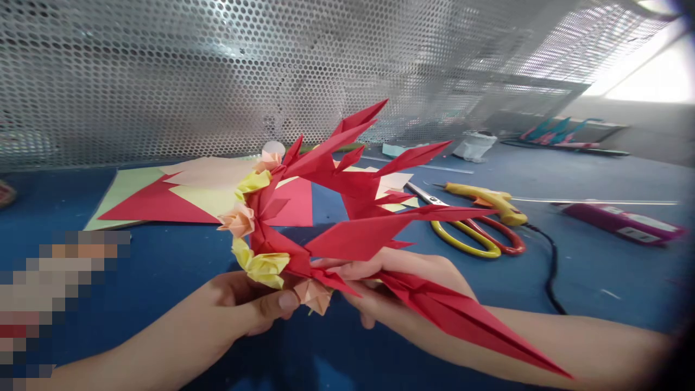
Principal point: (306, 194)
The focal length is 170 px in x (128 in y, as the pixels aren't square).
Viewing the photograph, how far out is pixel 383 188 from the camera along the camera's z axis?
0.358 m

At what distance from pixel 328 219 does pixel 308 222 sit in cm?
3.3

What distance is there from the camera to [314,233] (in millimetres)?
242

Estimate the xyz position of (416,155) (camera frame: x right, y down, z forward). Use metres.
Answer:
(0.100, -0.047, 0.157)

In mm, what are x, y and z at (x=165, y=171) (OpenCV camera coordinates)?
(-296, -66, 364)

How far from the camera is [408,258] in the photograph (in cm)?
10.8

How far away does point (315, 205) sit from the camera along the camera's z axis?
0.294 meters

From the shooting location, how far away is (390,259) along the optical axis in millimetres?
108

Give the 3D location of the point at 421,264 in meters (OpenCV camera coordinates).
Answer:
(0.070, 0.056, 0.105)

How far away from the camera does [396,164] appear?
168 millimetres

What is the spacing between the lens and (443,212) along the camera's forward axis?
14.0cm

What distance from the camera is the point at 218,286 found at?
0.130 m

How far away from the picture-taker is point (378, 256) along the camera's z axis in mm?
111
